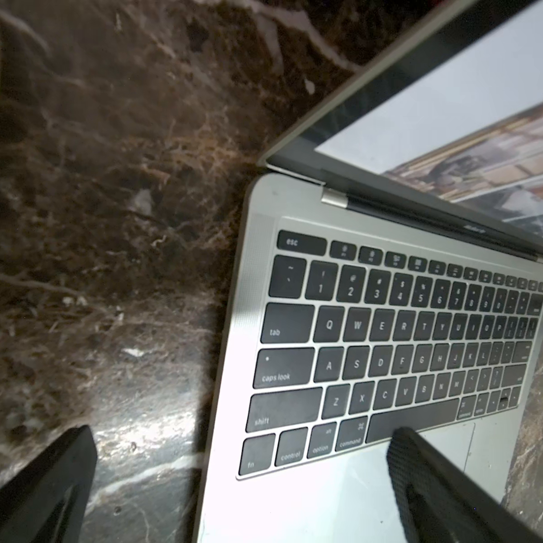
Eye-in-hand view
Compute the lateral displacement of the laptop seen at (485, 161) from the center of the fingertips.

right 84 mm

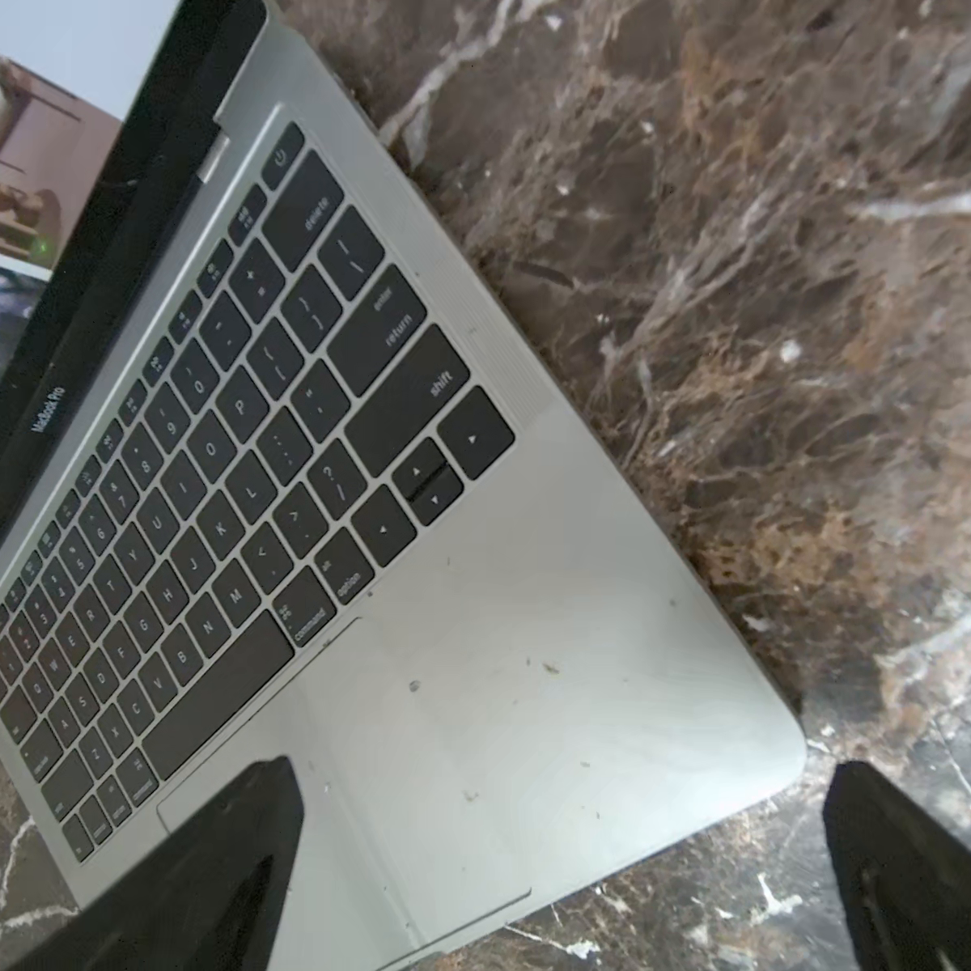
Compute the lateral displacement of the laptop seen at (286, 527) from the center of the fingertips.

left 81 mm

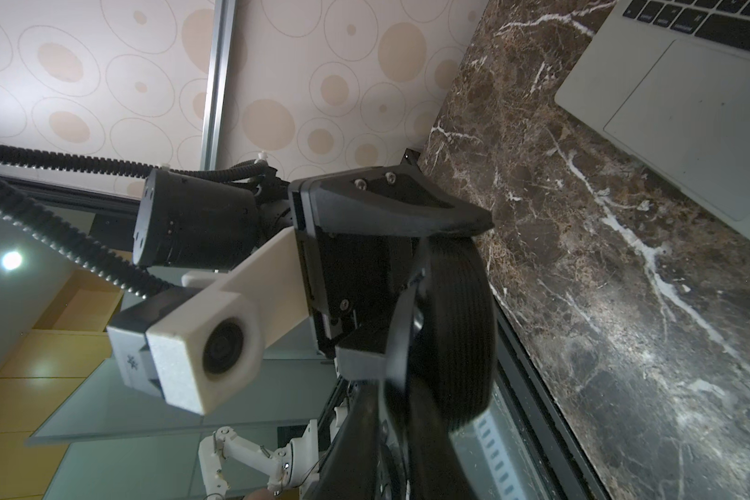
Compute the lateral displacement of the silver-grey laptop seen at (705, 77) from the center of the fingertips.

right 246 mm

